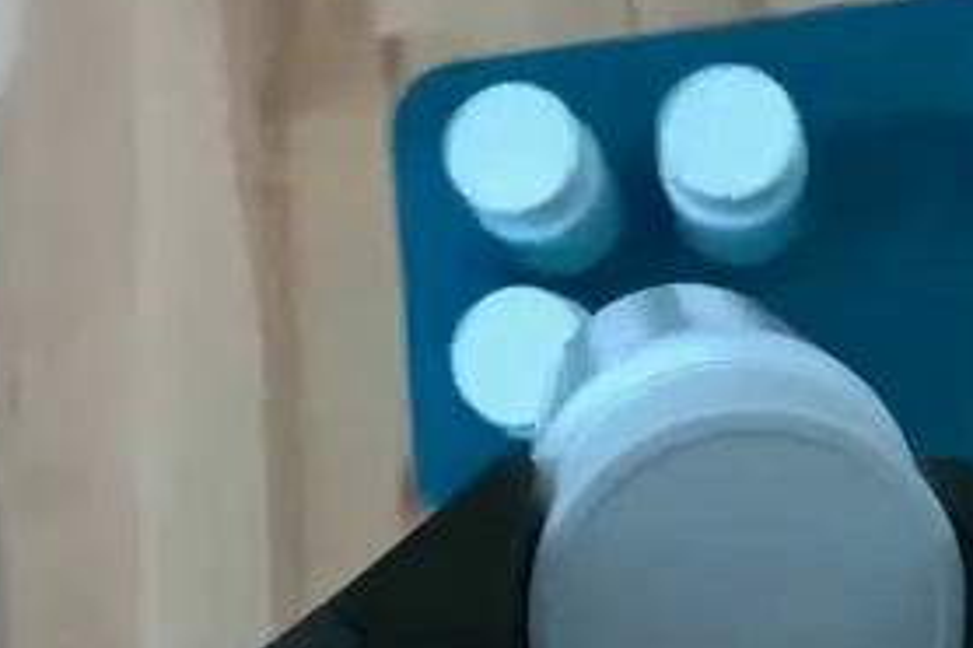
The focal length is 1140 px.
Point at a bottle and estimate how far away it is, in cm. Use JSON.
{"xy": [523, 155], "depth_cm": 30.0}
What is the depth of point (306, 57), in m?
0.401
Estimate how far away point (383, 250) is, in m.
0.383
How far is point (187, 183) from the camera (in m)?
0.397
